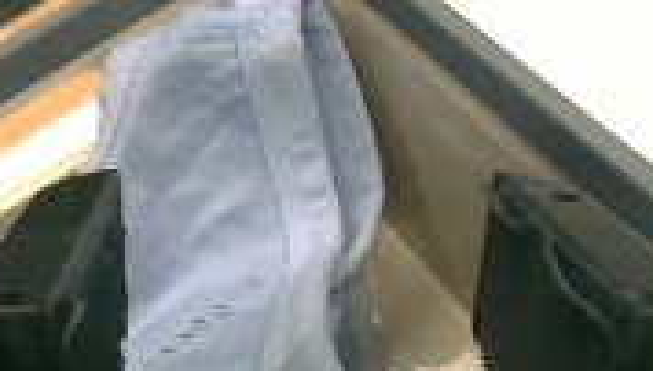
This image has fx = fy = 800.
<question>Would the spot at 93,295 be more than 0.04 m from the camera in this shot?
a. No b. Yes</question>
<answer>b</answer>
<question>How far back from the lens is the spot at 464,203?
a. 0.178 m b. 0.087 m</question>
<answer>a</answer>
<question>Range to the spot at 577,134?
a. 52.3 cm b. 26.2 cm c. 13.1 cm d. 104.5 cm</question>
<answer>c</answer>
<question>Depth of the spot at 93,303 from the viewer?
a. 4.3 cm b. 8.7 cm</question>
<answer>b</answer>
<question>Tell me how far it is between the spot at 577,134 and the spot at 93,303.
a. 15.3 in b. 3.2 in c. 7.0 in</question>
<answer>b</answer>
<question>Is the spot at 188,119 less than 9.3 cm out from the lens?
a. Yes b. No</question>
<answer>b</answer>
